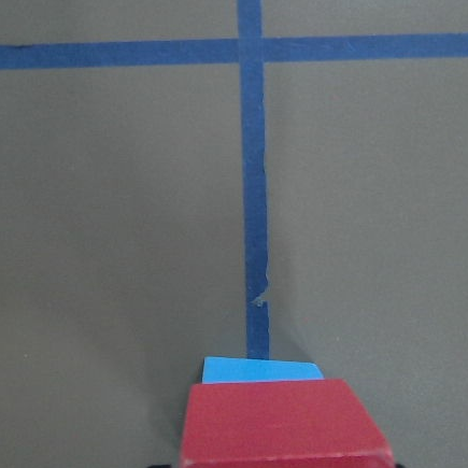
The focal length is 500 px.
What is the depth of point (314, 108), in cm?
20.9
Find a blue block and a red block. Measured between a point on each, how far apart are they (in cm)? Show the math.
Blue block: at (258, 370), depth: about 20.6 cm
Red block: at (281, 424), depth: about 13.3 cm
Difference in the image plane: about 0.9 cm
Depth difference = 20.6 - 13.3 = 7.3 cm
Straight-line distance = sqrt(difference in the image plane^2 + depth difference^2) = sqrt(0.9^2 + 7.3^2) = 7.4 cm
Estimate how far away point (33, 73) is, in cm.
20.6
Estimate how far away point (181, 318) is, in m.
0.212
